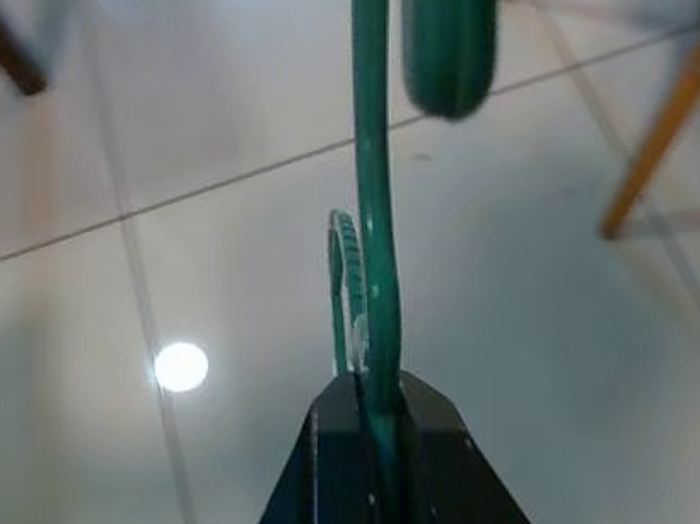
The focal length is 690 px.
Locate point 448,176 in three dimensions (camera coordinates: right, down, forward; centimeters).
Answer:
(11.9, -10.2, 86.2)

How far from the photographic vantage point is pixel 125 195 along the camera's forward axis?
2.802 ft

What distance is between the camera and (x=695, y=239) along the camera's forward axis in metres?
0.869

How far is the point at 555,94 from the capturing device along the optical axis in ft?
2.988

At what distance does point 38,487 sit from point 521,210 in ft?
2.126

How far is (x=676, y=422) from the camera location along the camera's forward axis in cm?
79.0

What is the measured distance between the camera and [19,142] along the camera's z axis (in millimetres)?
890

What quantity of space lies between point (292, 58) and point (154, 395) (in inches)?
18.67

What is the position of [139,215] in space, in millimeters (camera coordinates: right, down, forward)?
(-259, -55, 843)

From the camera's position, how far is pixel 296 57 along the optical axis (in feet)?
3.070

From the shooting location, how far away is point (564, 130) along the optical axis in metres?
0.889

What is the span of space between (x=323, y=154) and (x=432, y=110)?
80.4 centimetres

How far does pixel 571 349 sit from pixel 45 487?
0.622 meters

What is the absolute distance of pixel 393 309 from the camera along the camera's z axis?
0.087 meters
